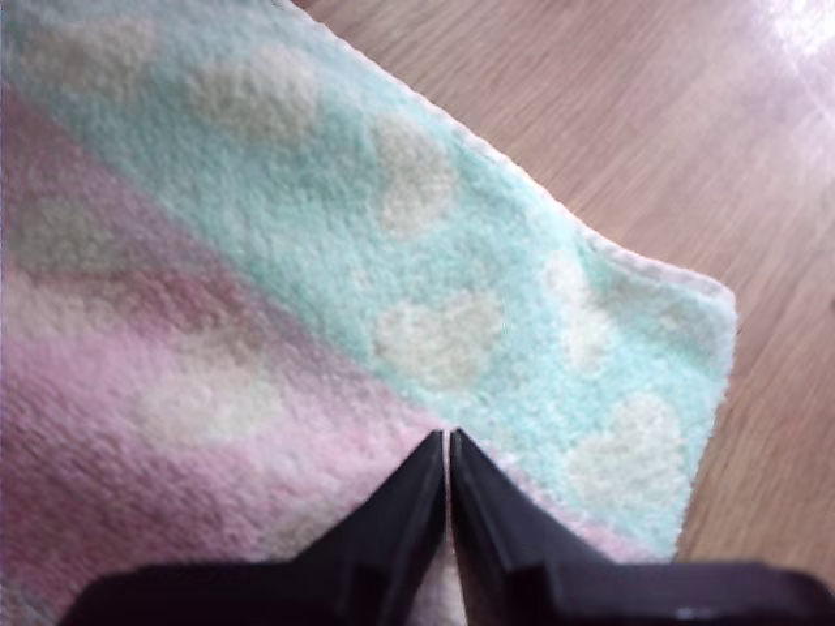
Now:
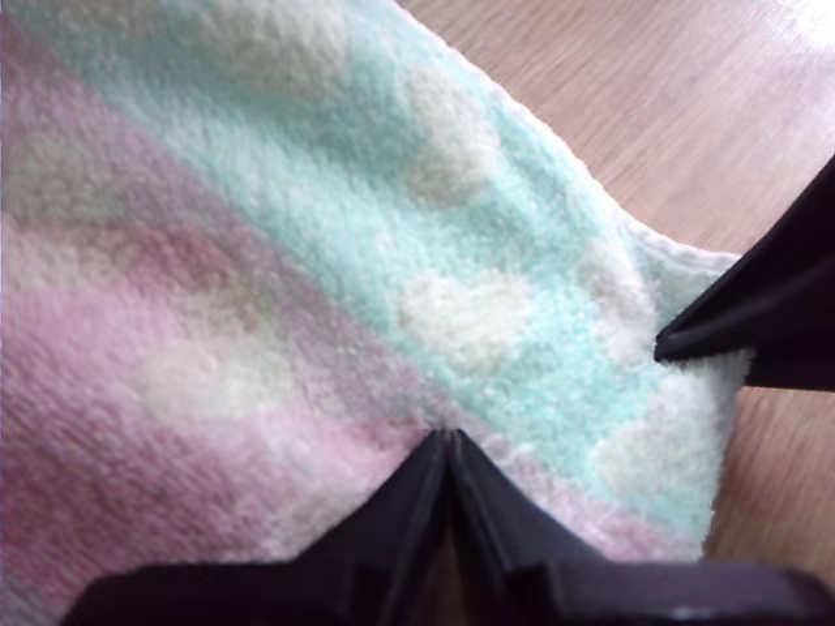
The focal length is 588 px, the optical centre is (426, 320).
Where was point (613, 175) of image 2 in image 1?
[582, 204]
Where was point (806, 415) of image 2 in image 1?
[780, 422]
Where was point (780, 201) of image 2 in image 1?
[747, 219]
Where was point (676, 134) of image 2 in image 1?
[641, 163]
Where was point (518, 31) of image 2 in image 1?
[487, 78]
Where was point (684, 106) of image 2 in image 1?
[648, 136]
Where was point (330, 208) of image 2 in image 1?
[315, 250]
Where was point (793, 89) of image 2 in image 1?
[757, 112]
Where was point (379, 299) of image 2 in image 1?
[356, 331]
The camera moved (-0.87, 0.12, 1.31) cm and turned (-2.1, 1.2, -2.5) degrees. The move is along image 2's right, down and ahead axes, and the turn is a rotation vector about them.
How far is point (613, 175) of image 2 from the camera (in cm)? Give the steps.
In image 1: (582, 204)
Lens distortion: small
With the camera's turn undone = (582, 204) rotated by (2.1, -1.2, 2.5) degrees = (575, 189)
Disparity in x = 575 - 613 = -38 px
Pixels from centre = 575 - 426 = 149 px
Depth = (focal length * move right - pixels from centre * move ahead) / disparity = (588 * (-0.87) - 149 * 1.31) / (-38) = (-511.56 - 195.19) / (-38) = -706.75 / (-38) = 18.6 cm
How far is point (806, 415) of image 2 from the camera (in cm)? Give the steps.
In image 1: (780, 422)
Lens distortion: small
With the camera's turn undone = (780, 422) rotated by (2.1, -1.2, 2.5) degrees = (757, 414)
Disparity in x = 757 - 806 = -49 px
Pixels from centre = 757 - 426 = 331 px
Depth = (focal length * move right - pixels from centre * move ahead) / disparity = (588 * (-0.87) - 331 * 1.31) / (-49) = (-511.56 - 433.61) / (-49) = -945.17 / (-49) = 19.3 cm
